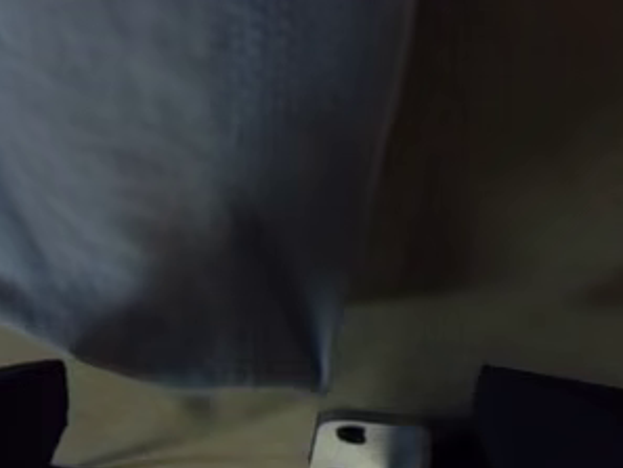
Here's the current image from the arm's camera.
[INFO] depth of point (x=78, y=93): 8 cm
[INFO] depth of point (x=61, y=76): 8 cm
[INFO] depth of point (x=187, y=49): 8 cm
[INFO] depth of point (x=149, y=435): 21 cm
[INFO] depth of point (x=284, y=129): 8 cm
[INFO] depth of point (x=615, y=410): 8 cm
